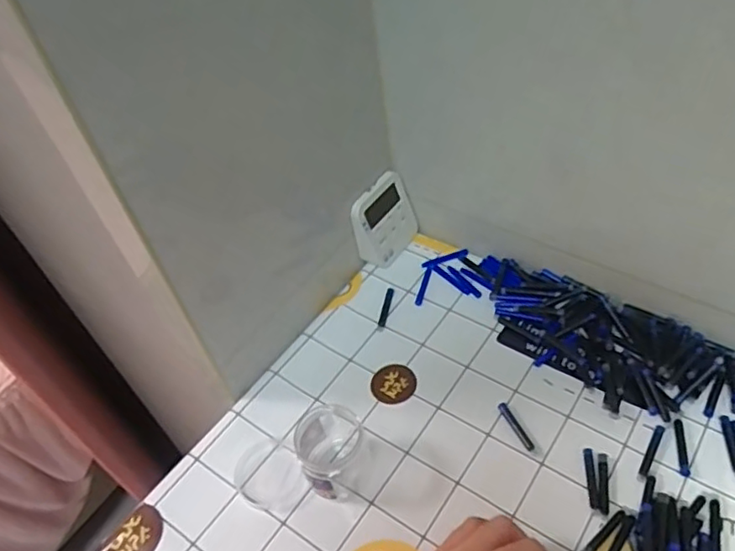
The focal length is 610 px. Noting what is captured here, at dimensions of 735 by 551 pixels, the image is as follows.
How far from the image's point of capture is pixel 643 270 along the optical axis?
1.754 ft

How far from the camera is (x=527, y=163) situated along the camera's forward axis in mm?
549

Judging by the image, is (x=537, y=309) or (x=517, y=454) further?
(x=537, y=309)

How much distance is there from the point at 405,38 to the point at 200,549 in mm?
441

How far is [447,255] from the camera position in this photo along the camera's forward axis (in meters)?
0.638

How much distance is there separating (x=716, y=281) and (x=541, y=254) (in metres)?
0.157

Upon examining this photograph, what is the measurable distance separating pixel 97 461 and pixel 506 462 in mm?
765

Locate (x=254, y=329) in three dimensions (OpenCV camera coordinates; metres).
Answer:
(-0.099, 0.048, 0.546)

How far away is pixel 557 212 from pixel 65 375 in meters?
0.768

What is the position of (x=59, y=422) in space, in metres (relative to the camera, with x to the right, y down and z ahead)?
(-0.462, 0.221, 0.950)

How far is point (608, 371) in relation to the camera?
515 millimetres

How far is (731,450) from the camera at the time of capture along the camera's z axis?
1.504 ft

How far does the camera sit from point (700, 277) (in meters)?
0.500

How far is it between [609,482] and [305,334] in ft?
0.980

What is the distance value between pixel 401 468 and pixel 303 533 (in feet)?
0.288

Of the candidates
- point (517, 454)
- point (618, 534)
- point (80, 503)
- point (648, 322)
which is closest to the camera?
point (618, 534)

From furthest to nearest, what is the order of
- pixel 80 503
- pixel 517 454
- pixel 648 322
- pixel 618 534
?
1. pixel 80 503
2. pixel 648 322
3. pixel 517 454
4. pixel 618 534

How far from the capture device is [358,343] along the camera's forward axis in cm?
57.7

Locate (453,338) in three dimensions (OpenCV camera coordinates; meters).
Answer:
(0.081, 0.059, 0.570)

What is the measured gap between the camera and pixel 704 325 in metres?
0.518

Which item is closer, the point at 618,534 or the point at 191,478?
the point at 618,534

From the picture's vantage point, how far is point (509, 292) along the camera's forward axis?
0.591 meters

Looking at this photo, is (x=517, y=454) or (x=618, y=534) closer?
(x=618, y=534)
